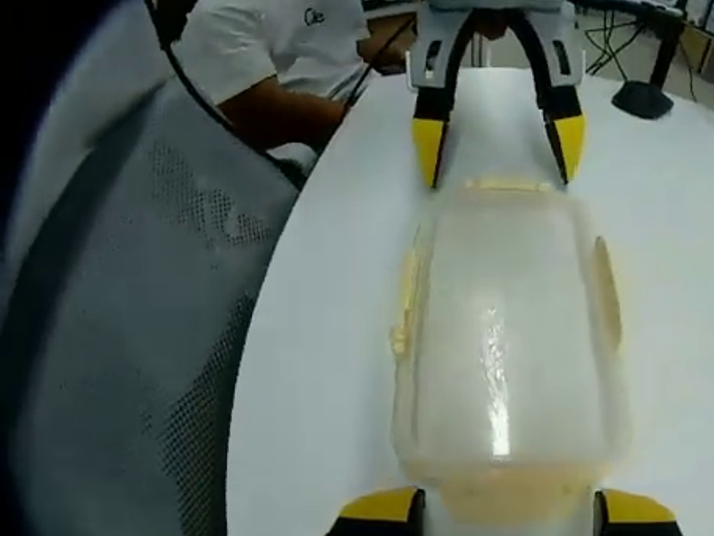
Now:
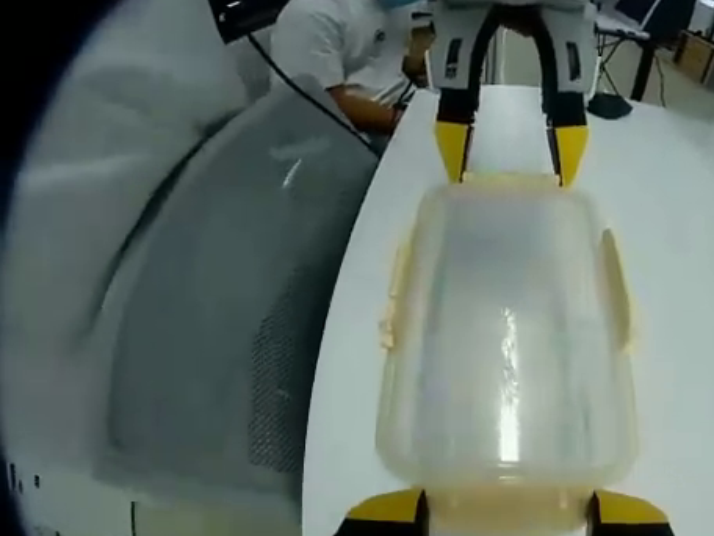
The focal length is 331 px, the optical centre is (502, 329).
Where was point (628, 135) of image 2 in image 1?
[678, 151]
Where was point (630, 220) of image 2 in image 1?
[713, 329]
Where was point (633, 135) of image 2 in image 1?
[684, 151]
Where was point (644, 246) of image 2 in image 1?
out of view
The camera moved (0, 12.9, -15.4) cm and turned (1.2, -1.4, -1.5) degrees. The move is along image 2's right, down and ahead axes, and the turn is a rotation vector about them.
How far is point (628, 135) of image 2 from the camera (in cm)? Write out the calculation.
Match in image 1: (678, 151)
Lens distortion: too large to triangulate
Estimated depth ~ 43.1 cm
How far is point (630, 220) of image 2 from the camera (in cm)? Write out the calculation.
Match in image 1: (713, 329)
Lens distortion: too large to triangulate
Estimated depth ~ 33.3 cm
